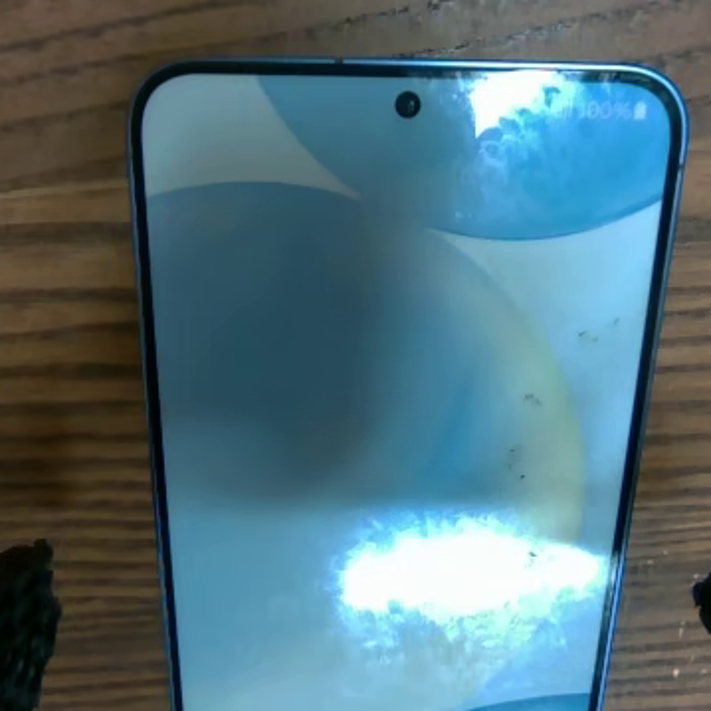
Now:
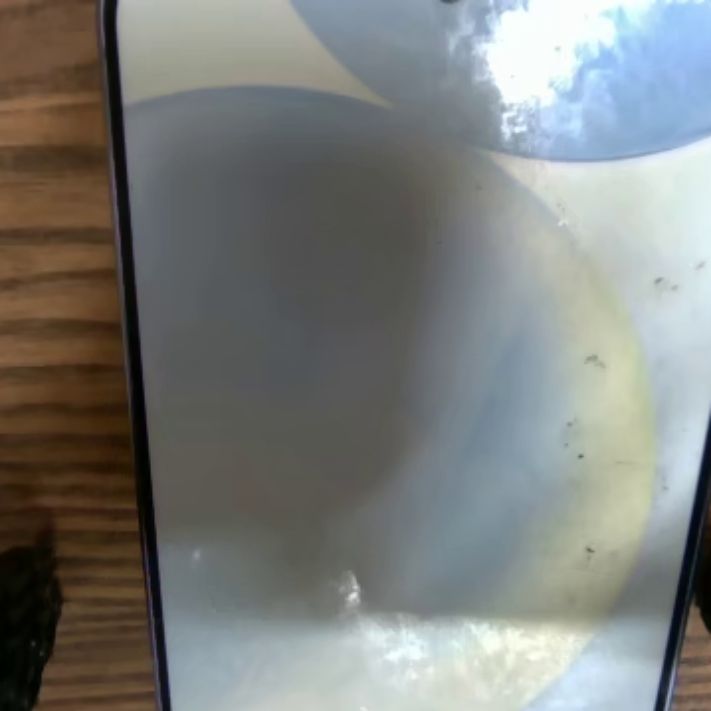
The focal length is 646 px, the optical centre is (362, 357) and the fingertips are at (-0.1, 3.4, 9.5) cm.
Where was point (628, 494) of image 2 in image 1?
[562, 508]
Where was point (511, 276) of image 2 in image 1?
[460, 331]
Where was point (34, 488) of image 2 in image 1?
[66, 503]
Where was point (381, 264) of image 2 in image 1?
[354, 321]
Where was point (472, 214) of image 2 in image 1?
[428, 282]
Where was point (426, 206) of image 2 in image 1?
[390, 275]
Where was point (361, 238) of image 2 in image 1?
[337, 301]
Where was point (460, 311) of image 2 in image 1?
[419, 359]
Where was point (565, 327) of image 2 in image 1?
[506, 372]
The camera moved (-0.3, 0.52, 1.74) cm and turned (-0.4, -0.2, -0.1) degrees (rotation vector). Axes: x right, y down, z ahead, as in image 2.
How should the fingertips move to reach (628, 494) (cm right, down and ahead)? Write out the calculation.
Match in image 1: (562, 508)
Lens distortion: small
Corrected for the turn = (562, 508) rotated by (0.4, 0.2, 0.1) degrees = (564, 504)
Disparity in x = 564 - 628 = -64 px
Pixels from centre = 564 - 362 = 202 px
Depth = (focal length * move right - pixels from centre * move ahead) / disparity = (646 * (-0.3) - 202 * 1.74) / (-64) = (-193.8 - 351.48) / (-64) = -545.28 / (-64) = 8.5 cm
Right of the camera = (x - centre x) * depth / focal length = (628 - 362) * 8.5 / 646 = 3.5 cm
Down from the camera = (y - centre y) * depth / focal length = (494 - 357) * 8.5 / 646 = 1.8 cm
From the fingertips = (right, down, depth) - fingertips = (3.5, 1.8, 8.5) - (-0.1, 3.4, 9.5) = (3.6, -1.6, -1.0) cm
If I closed now, would that point be between the fingertips? no
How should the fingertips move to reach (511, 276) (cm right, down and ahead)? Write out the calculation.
Match in image 1: (460, 331)
Lens distortion: small
Corrected for the turn = (460, 331) rotated by (0.4, 0.2, 0.1) degrees = (462, 327)
Disparity in y = 327 - 276 = 51 px
Pixels from centre = 327 - 357 = -30 px
Depth = (focal length * move down - pixels from centre * move ahead) / disparity = (646 * 0.52 - (-30) * 1.74) / 51 = (335.92 - (-52.2)) / 51 = 388.12 / 51 = 7.6 cm
Right of the camera = (x - centre x) * depth / focal length = (511 - 362) * 7.6 / 646 = 1.8 cm
Down from the camera = (y - centre y) * depth / focal length = (276 - 357) * 7.6 / 646 = -1.0 cm
From the fingertips = (right, down, depth) - fingertips = (1.8, -1.0, 7.6) - (-0.1, 3.4, 9.5) = (1.9, -4.4, -1.9) cm
If I closed now, would that point be between the fingertips? no
